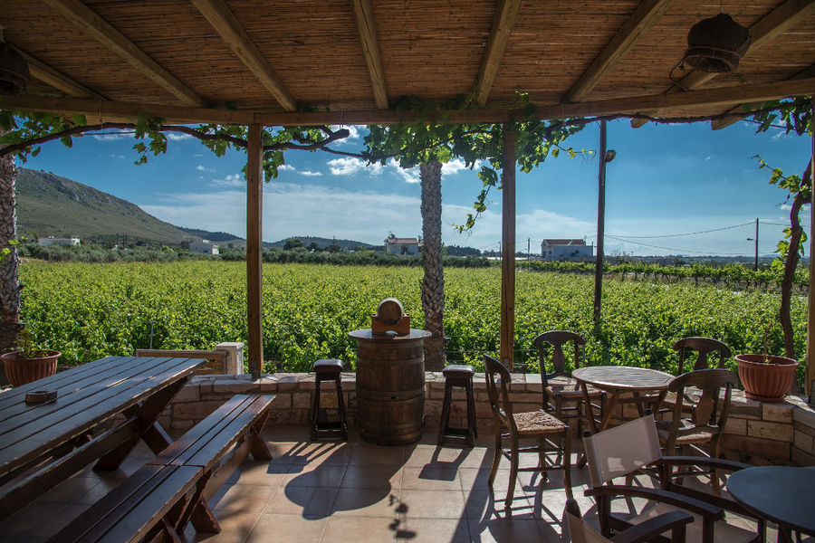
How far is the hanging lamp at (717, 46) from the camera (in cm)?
226.0
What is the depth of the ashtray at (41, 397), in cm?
245.7
